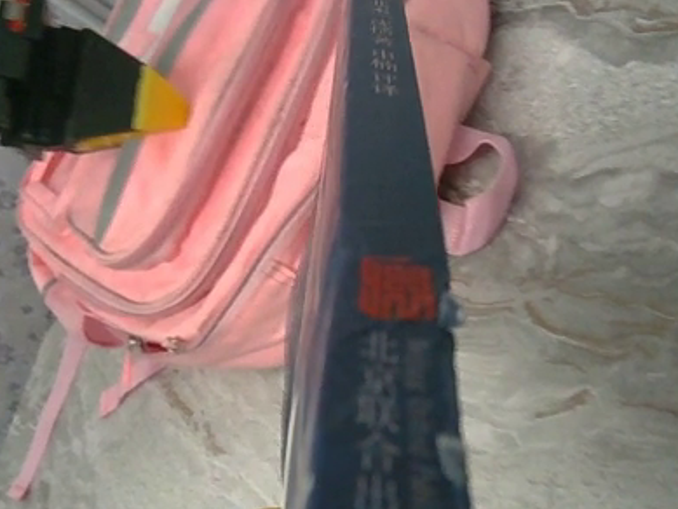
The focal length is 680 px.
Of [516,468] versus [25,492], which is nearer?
[516,468]

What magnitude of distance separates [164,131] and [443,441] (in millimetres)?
345

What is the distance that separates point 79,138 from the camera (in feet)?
1.147

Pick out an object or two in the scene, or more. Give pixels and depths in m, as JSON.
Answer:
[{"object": "blue book", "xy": [391, 314], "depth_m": 0.062}]

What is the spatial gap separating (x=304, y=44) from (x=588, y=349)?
0.676 ft

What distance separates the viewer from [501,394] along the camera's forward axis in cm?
28.1

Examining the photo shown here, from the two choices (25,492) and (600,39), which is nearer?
(600,39)

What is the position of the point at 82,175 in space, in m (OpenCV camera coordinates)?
(-0.168, -0.052, 0.441)

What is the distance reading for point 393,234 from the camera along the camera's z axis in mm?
70

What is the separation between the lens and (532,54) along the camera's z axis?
0.359 m

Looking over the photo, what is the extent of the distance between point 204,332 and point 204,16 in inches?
7.13

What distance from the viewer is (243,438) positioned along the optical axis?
39.8 centimetres

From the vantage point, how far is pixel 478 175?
13.46 inches

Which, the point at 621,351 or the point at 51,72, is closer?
the point at 621,351

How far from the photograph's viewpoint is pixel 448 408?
0.181 ft

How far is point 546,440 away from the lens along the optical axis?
0.846 feet

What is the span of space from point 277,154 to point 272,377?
0.440 ft

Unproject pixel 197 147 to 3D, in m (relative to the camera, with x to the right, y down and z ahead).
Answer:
(-0.075, -0.056, 0.360)
